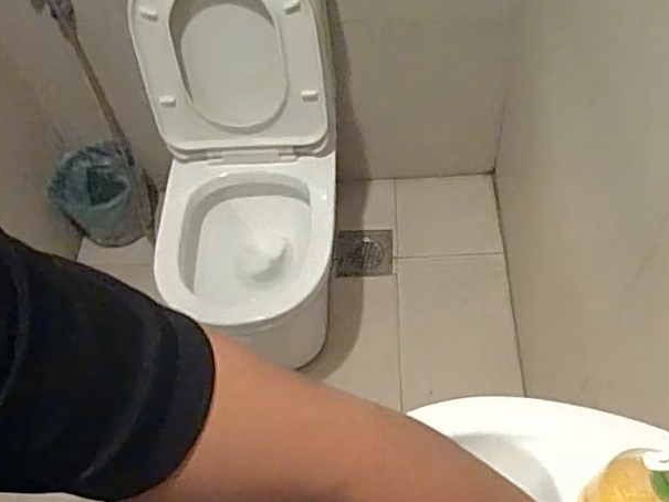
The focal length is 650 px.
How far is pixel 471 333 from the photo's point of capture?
5.739 feet

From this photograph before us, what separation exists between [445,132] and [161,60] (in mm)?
876

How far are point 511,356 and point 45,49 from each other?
1.426 metres

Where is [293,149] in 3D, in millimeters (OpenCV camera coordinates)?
(-92, -230, 1486)

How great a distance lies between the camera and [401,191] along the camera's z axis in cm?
200.8

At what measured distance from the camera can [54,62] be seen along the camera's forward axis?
66.79 inches

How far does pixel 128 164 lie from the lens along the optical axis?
6.176ft

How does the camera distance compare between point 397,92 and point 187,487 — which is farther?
point 397,92

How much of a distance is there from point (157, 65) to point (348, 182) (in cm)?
79.9

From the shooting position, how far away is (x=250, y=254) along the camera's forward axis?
62.80 inches

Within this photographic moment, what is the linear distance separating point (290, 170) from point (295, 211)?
3.95 inches

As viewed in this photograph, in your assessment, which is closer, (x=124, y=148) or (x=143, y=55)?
(x=143, y=55)

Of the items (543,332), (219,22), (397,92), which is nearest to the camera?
(219,22)

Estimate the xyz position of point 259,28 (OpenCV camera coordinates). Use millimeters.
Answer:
(-150, -446, 1311)

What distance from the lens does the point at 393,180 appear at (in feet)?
6.622

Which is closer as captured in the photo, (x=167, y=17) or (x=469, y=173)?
(x=167, y=17)

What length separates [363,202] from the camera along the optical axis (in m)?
2.058

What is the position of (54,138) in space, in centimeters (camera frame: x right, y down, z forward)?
(-77.7, -31.2, 184.8)

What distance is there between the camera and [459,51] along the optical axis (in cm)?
176.4

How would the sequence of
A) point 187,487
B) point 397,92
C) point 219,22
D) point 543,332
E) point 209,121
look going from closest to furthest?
point 187,487 → point 219,22 → point 209,121 → point 543,332 → point 397,92

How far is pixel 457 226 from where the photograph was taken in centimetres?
188.1

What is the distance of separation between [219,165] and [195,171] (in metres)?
0.062

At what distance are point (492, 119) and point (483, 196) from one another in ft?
0.730
